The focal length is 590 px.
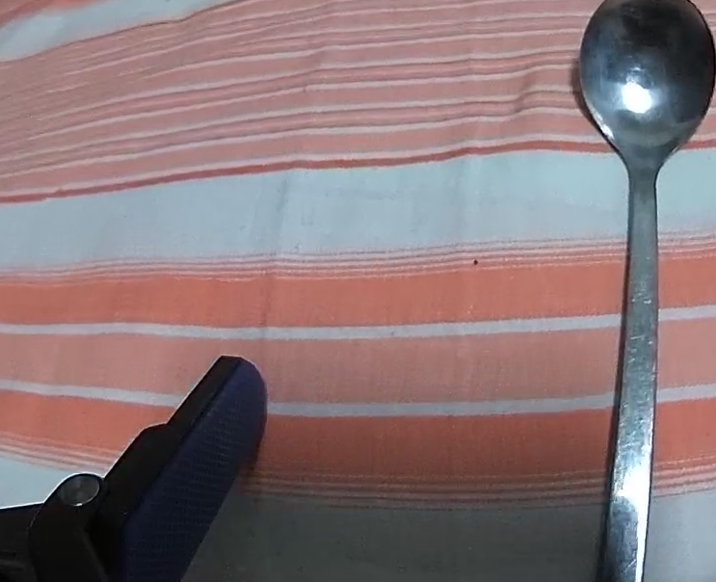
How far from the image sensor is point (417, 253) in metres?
0.130

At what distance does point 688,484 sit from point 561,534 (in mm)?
25

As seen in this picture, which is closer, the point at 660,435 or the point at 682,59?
the point at 660,435

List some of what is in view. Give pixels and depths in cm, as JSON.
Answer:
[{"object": "steel spoon", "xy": [644, 230], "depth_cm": 11.7}]

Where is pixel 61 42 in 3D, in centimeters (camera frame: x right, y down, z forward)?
(-13.6, -9.7, 22.1)

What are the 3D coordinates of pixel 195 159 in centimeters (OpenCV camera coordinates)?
(-4.7, -3.5, 16.2)

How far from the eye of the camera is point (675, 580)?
86 millimetres

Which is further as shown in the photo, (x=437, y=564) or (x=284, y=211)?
(x=284, y=211)

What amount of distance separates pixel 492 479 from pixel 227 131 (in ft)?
0.383

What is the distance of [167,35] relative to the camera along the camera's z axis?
7.79 inches

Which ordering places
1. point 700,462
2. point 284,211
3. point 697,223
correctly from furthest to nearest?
point 284,211 > point 697,223 > point 700,462

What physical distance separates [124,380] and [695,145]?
0.149 metres

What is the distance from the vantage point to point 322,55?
169 mm

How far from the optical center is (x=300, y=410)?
121 millimetres

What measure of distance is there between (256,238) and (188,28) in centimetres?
10.2

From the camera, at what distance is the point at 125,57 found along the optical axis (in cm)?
19.9

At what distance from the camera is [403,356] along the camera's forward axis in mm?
121

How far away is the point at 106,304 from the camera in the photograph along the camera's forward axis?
0.485ft
